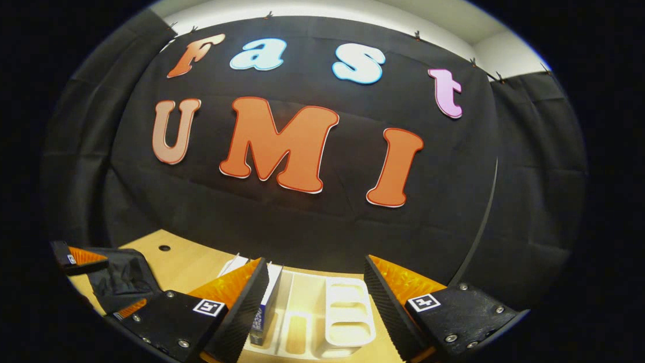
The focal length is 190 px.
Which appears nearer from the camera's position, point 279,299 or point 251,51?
point 279,299

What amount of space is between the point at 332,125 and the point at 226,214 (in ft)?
1.581

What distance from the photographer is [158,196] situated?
1.759ft

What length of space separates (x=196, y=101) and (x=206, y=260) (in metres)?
0.655

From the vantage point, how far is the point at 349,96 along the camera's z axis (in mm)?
493

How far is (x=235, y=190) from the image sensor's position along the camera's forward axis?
555 mm

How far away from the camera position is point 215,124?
50.3 centimetres

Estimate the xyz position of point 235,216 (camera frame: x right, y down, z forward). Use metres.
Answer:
(-0.295, 0.136, 0.580)

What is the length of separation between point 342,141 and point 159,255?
2.556 feet

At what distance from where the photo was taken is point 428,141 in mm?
521

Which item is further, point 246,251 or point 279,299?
point 246,251

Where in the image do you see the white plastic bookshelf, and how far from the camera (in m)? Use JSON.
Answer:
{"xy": [346, 318], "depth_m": 0.252}

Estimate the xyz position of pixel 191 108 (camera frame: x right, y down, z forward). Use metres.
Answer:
(-0.453, -0.299, 0.489)

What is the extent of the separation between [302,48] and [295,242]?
748mm

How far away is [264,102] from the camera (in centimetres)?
49.0

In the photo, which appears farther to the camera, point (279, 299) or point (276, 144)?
point (276, 144)

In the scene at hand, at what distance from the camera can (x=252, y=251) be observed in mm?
616

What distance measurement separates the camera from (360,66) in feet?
1.572
